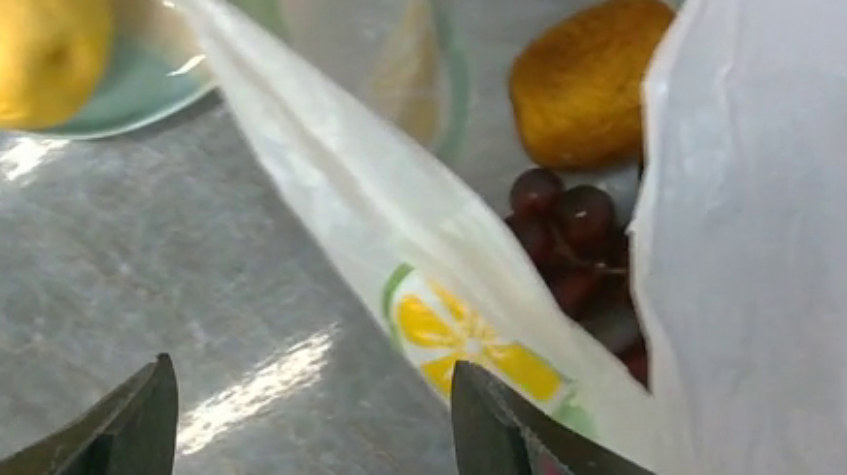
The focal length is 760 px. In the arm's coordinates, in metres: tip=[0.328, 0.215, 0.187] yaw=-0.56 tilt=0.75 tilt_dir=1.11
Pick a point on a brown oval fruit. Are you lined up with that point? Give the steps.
Brown oval fruit: at (574, 82)
Where the gripper would land, going straight down: (354, 277)
Offset right in the image ≈ 0.077 m
Offset up in the image ≈ 0.073 m
Image right, in the arm's axes = (cos(yaw), sin(yaw)) = (cos(-0.56), sin(-0.56)) = (0.847, -0.531)
Image up, in the arm's axes = (-sin(yaw), cos(yaw)) = (0.531, 0.847)
Move = offset right × image right + offset up × image up = 0.077 × (0.847, -0.531) + 0.073 × (0.531, 0.847) = (0.104, 0.021) m
Target = tip + move = (0.328, 0.215) + (0.104, 0.021) = (0.432, 0.236) m
Distance to move = √(0.104² + 0.021²) = 0.106 m
Lined up (within 0.02 m)? 0.106 ≥ 0.02, so no
